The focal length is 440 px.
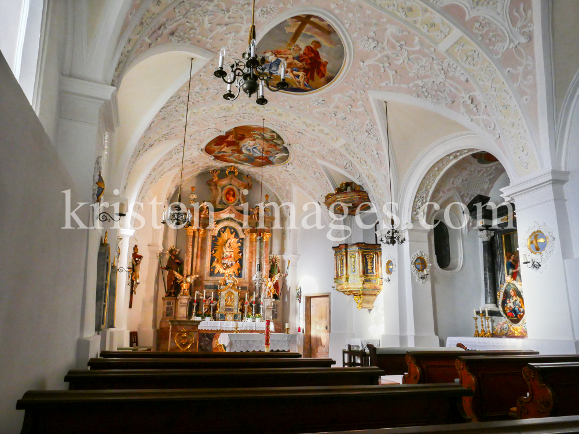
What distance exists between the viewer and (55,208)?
3.35 metres

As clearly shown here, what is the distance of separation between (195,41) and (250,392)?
6.97 m

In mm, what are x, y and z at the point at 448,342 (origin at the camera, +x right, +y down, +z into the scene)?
(3742, 2951, 10398)

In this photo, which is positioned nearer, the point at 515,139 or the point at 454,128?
the point at 515,139

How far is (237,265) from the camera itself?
16.8 metres

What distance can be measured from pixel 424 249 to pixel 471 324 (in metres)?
2.44

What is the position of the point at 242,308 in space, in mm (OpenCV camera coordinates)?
(-1731, 3367, 16203)

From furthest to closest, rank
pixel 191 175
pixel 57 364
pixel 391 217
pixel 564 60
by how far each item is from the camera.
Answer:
1. pixel 191 175
2. pixel 391 217
3. pixel 564 60
4. pixel 57 364

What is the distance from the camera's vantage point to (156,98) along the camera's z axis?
9023 millimetres

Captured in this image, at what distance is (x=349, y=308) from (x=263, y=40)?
27.3ft

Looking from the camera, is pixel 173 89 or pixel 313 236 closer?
pixel 173 89

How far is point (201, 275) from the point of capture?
1642 cm

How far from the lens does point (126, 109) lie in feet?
29.1

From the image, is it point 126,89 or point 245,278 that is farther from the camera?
point 245,278

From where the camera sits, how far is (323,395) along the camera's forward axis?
2967 millimetres

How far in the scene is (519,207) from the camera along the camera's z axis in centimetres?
783

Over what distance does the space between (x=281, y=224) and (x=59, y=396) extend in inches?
583

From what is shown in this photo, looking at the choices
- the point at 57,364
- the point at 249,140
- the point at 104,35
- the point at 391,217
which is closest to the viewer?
the point at 57,364

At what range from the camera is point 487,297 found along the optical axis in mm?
11359

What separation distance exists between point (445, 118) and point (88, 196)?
7.39m

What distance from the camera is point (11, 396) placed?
2576 mm

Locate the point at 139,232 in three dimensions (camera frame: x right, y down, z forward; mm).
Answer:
(-5064, 519, 14945)

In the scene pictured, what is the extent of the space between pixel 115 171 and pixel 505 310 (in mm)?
9449
